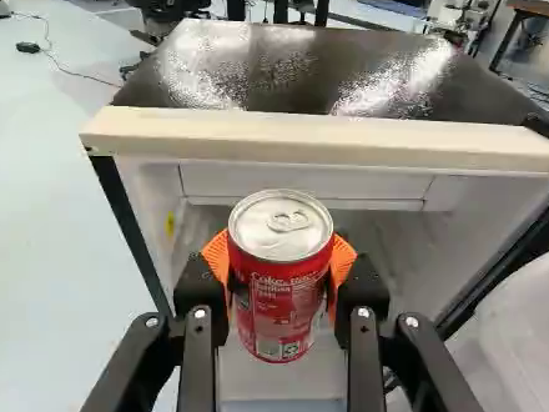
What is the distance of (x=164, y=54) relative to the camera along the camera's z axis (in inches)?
15.41

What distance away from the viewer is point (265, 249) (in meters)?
0.15

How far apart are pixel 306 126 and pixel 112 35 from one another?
345.5 centimetres

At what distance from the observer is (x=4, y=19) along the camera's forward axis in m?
3.13

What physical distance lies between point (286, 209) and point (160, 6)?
204.6 centimetres

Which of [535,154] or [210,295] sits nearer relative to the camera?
[210,295]

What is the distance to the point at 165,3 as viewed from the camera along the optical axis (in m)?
1.67

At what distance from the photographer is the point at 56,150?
4.911 feet

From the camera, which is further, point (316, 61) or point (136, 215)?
point (316, 61)

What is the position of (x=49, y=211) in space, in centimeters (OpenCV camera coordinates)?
(-89.7, 2.2, 120.4)

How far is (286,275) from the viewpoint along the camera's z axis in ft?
0.48

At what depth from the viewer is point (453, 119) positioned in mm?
303

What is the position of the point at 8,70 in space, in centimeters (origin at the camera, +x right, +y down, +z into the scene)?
(-196.2, -99.8, 216.0)

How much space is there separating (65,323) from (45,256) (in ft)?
0.97

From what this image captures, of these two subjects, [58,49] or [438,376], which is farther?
[58,49]

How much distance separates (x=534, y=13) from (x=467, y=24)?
45.2 centimetres

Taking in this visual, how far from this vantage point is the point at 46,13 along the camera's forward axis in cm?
334.3
